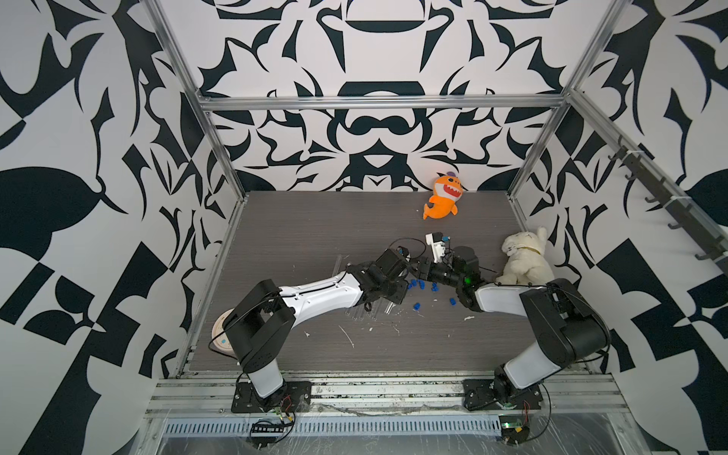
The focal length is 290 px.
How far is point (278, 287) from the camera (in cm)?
49.5
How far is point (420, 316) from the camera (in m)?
0.90
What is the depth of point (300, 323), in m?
0.51
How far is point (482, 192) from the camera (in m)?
1.27
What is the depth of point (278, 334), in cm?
44.1
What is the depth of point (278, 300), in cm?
48.9
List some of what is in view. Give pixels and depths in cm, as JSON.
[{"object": "orange shark plush toy", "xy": [447, 190], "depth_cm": 114.2}]
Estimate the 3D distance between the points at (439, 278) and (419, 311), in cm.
16.1
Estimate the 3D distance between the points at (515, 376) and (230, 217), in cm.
113.7
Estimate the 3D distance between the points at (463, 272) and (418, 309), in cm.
23.6
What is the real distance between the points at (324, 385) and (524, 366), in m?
0.50
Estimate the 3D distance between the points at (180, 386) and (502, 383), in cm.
83.0
